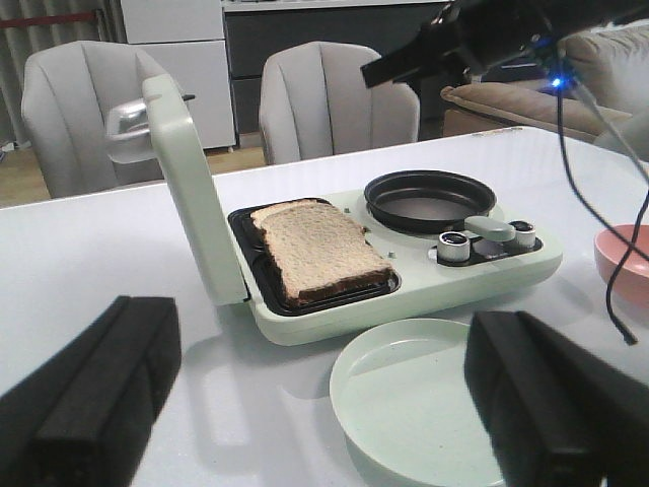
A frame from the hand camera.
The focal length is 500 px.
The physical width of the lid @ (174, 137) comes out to 3.1 centimeters.
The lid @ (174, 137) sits 35.2 centimeters from the camera.
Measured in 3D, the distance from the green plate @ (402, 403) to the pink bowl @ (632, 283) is 27.0 centimeters.
